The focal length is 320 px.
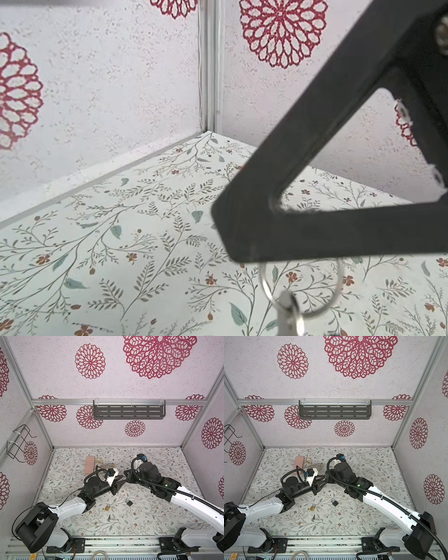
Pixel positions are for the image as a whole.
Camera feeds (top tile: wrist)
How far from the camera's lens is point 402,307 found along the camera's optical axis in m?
0.366

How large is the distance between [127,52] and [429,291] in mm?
636

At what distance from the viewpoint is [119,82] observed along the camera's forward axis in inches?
25.71

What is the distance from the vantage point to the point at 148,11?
653 mm

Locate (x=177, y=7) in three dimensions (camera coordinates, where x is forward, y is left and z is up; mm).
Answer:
(703, 92, 317)

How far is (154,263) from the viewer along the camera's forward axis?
44.2 cm

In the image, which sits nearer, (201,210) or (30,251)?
(30,251)

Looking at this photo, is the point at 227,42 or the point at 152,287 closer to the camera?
the point at 152,287

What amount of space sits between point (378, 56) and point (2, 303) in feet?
1.507

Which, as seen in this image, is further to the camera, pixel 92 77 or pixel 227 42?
pixel 227 42

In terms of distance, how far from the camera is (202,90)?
83.0 centimetres

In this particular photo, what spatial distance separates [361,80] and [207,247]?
16.80 inches

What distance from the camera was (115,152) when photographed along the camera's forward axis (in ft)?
2.282

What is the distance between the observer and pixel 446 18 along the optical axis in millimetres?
55

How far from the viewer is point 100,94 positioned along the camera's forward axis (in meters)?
0.630

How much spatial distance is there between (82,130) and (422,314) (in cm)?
60.7

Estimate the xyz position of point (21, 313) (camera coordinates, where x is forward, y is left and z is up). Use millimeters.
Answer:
(382, 213, -148)
